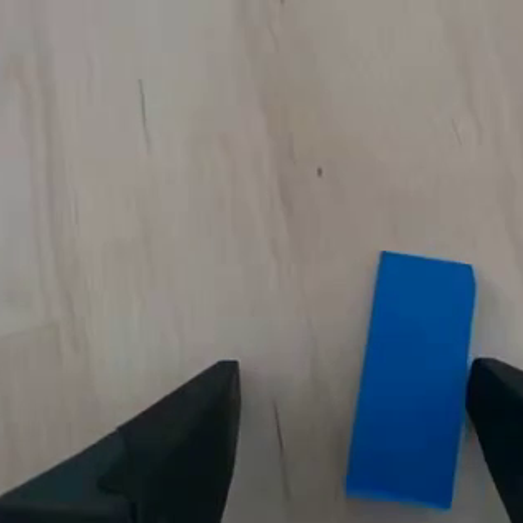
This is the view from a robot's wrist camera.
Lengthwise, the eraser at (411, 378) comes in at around 1.9 inches.
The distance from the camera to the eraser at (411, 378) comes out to 4.0 inches.
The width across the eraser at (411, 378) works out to 0.8 inches.
